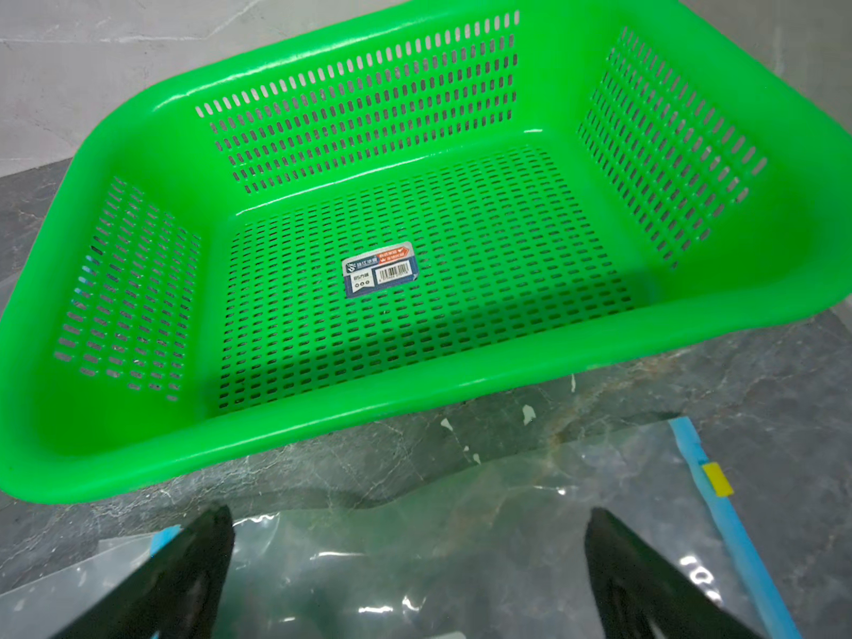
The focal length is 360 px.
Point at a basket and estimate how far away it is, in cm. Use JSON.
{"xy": [596, 198], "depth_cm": 25.6}
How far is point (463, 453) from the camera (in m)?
0.200
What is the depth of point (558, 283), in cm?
23.1
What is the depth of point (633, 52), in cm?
21.4
